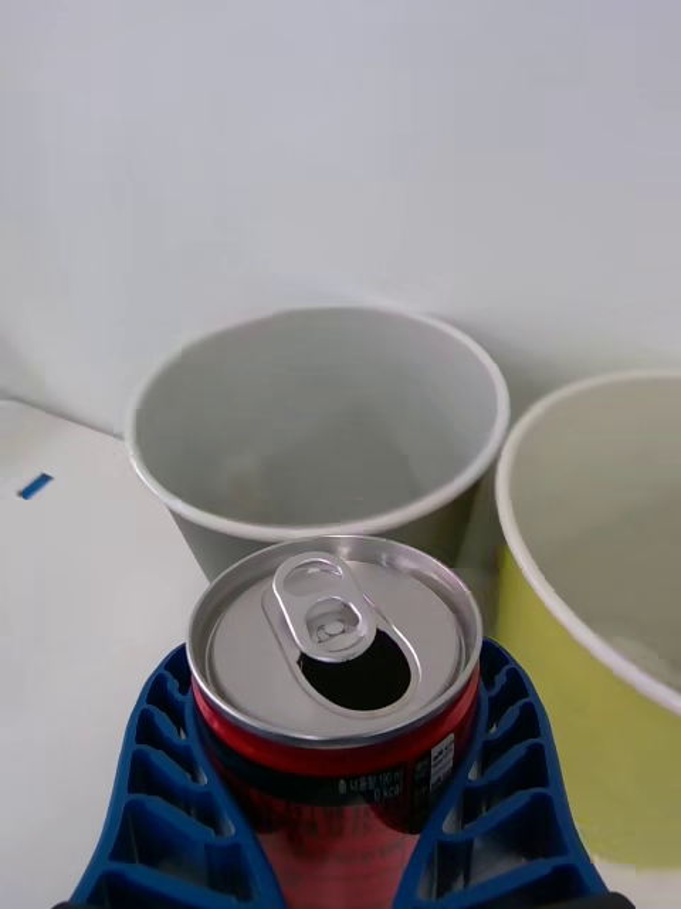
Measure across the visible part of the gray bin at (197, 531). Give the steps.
True size: about 18.8 cm
Opposite edges: (128, 451), (505, 429)
Size in the image = sqrt((505 - 128)^2 + (451 - 429)^2) = 378 px
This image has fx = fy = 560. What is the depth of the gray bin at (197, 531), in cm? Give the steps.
Depth = focal length * true size / size in the image = 560 * 18.8 / 378 = 27.9 cm
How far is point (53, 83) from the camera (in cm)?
38.6
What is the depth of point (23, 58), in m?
0.385
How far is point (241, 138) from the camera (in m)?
0.347
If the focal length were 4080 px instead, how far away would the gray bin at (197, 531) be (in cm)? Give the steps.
Depth = focal length * true size / size in the image = 4080 * 18.8 / 378 = 202.9 cm
